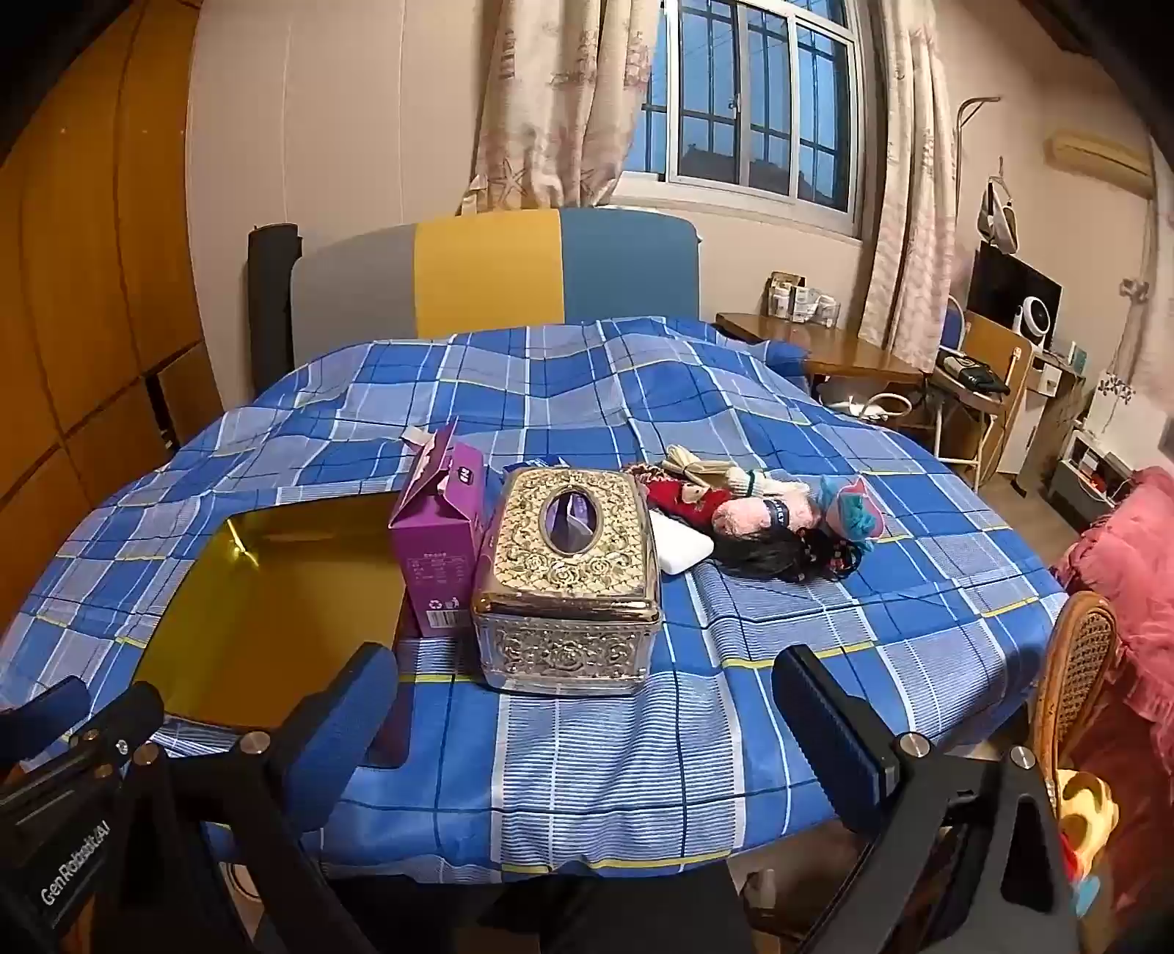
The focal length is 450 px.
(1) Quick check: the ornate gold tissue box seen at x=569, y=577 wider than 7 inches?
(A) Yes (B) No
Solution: B
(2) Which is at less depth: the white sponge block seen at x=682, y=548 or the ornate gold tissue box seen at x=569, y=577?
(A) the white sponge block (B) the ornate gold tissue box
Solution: B
